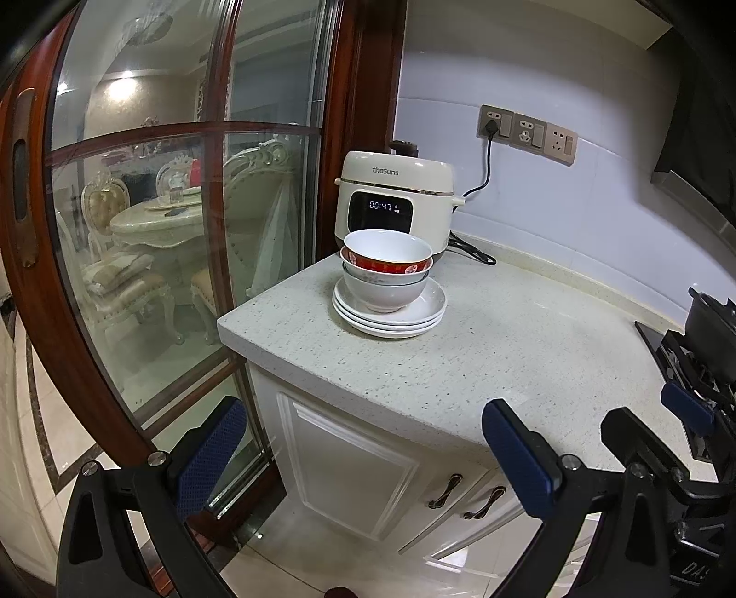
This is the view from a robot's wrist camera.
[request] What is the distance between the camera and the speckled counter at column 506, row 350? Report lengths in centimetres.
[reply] 32.1 centimetres.
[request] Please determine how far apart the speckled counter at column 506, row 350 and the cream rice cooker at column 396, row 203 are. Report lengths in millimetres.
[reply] 280 millimetres.
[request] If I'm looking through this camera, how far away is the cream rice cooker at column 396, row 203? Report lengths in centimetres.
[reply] 43.0 centimetres.
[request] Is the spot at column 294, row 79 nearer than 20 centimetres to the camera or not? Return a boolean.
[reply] False
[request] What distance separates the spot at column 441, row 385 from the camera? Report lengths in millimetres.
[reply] 264 millimetres.
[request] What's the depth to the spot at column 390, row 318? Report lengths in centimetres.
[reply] 31.9 centimetres.
